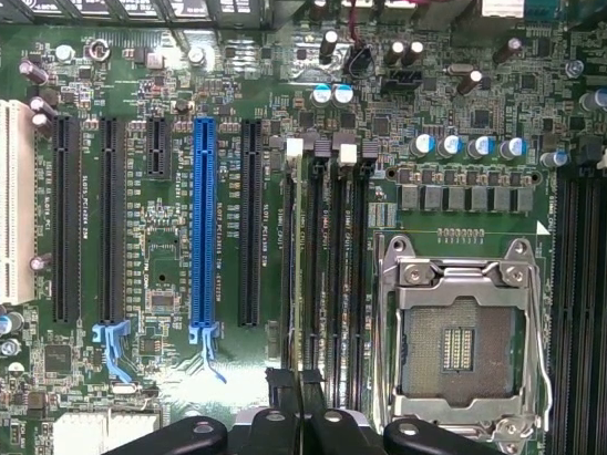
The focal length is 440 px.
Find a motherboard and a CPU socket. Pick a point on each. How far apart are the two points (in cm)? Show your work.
Motherboard: pixel (203, 209), depth: about 19.4 cm
CPU socket: pixel (459, 341), depth: about 19.9 cm
Offset in the image plane: about 13.1 cm
Depth offset = 19.9 - 19.4 = 0.5 cm
Distance = sqrt(offset in the image plane^2 + depth offset^2) = sqrt(13.1^2 + 0.5^2) = 13.1 cm
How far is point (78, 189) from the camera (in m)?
0.195
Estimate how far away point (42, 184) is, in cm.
19.6
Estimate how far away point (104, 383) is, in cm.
20.0
